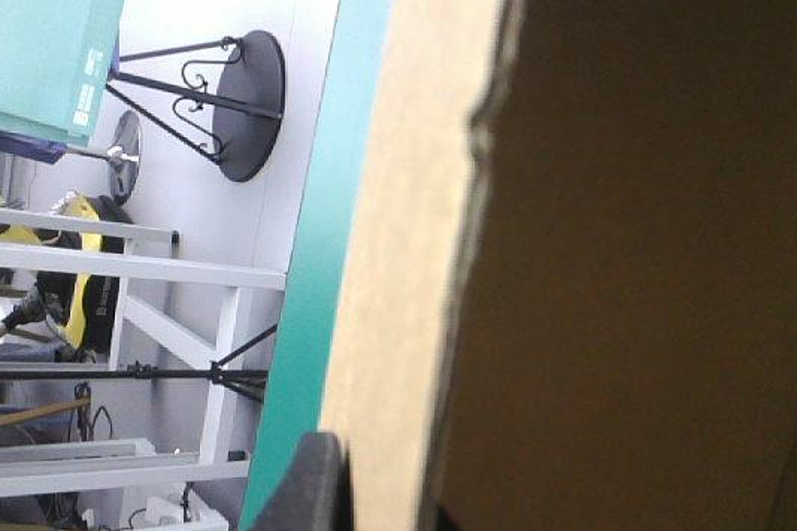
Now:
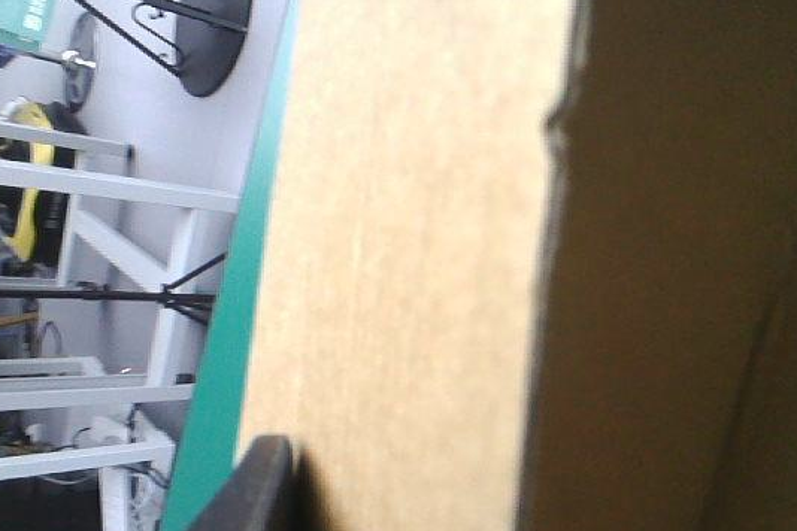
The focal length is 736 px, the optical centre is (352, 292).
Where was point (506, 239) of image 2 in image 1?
moved
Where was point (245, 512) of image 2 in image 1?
on the gripper
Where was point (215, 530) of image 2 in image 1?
on the gripper
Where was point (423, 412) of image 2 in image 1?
moved
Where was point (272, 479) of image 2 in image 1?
on the gripper
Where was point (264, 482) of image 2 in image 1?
on the gripper
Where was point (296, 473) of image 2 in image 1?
on the gripper
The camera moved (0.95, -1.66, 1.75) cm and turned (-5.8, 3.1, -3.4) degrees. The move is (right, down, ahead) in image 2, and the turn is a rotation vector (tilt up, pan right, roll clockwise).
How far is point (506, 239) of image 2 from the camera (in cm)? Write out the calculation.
Match in image 1: it moved, so can't triangulate
Depth by eye ≈ 6.1 cm
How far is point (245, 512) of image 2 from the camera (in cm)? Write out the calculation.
Match in image 1: it moves with the camera, so can't triangulate
Depth by eye ≈ 8.9 cm
